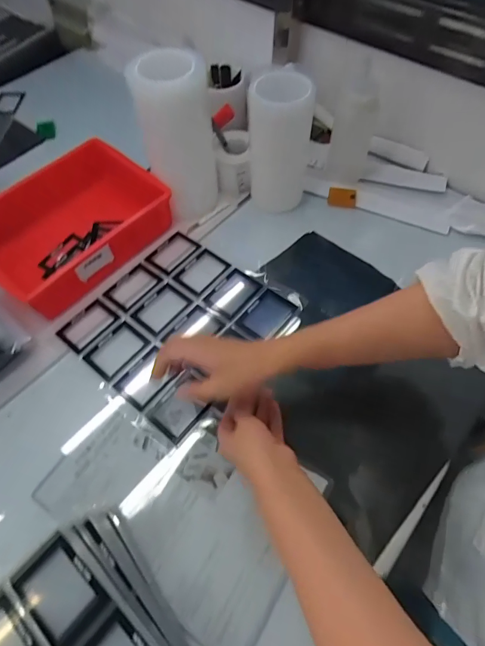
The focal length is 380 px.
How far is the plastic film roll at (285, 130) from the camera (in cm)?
64.5
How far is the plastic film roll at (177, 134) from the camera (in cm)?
64.4
